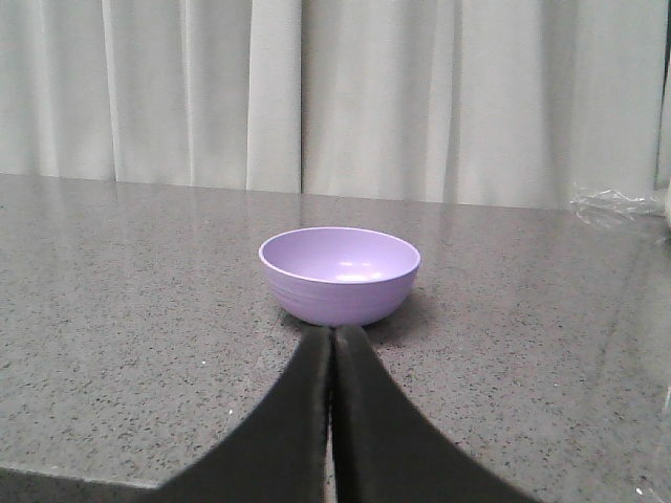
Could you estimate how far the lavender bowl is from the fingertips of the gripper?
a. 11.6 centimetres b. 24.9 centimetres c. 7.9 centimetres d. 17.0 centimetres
b
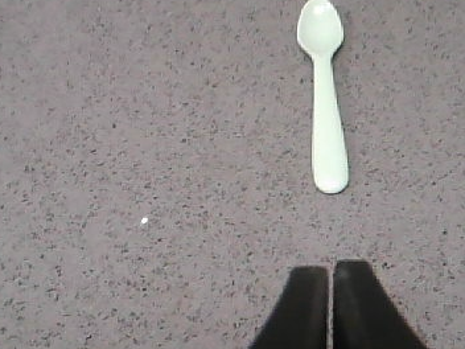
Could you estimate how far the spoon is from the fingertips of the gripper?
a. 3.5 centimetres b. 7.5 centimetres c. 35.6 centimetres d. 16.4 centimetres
c
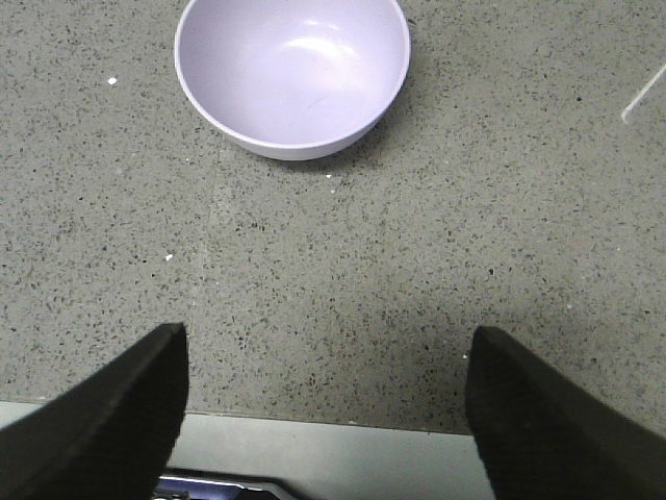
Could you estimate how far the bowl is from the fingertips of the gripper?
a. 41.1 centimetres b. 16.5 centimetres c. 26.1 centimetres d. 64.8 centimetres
c
